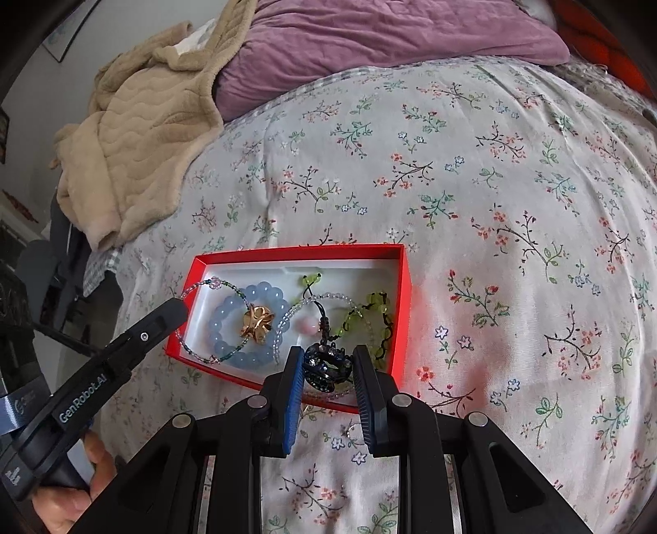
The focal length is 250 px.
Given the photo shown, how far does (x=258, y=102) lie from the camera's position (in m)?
0.416

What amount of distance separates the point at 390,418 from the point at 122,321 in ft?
1.758

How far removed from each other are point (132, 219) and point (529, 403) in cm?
67.5

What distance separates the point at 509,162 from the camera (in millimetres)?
176

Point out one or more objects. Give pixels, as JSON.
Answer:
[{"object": "gold flower ring", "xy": [257, 323]}, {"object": "thin multicolour bead bracelet", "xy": [216, 282]}, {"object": "red box", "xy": [405, 287]}, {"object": "clear bead bracelet", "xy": [287, 316]}, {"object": "purple pillow", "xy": [369, 37]}, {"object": "green bead cord", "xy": [381, 324]}]

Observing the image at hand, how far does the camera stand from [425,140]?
8.50 inches

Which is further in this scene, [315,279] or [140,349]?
[315,279]

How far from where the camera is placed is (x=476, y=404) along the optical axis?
5.10 inches

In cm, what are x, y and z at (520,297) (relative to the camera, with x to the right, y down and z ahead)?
(13.2, 0.6, 14.1)

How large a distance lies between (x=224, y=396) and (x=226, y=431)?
16.3 cm

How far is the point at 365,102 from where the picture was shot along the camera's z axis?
9.67 inches

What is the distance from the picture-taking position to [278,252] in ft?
0.572

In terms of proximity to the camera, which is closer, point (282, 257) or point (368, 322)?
point (368, 322)

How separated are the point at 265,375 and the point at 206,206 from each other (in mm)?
273

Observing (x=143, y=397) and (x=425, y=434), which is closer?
(x=425, y=434)

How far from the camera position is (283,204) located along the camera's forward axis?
0.851 feet

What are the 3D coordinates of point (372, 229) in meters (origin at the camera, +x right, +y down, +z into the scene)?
(0.036, -0.051, 0.212)

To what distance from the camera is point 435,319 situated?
16.7cm
